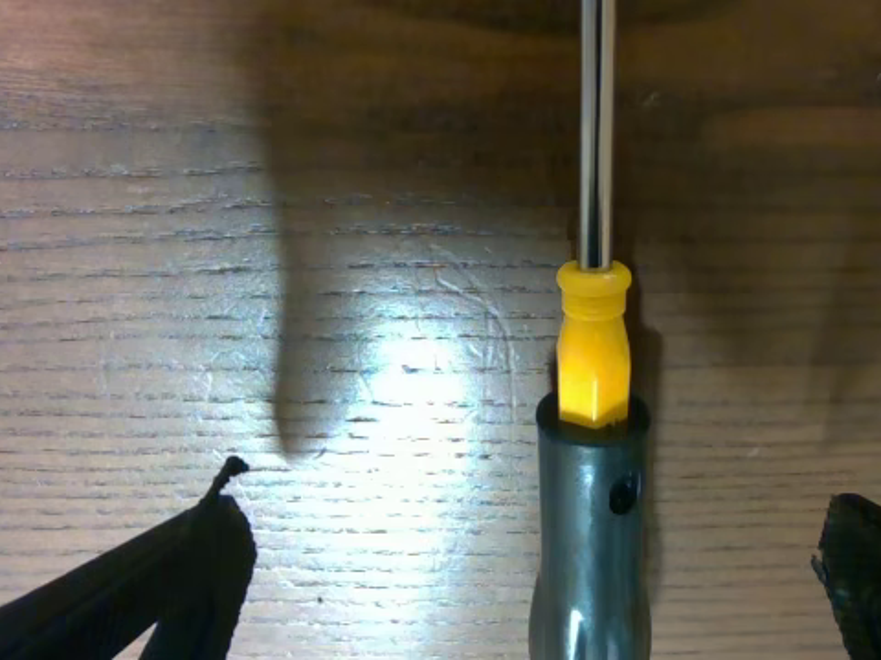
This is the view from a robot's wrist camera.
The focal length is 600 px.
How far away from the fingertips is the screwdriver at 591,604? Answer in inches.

0.7

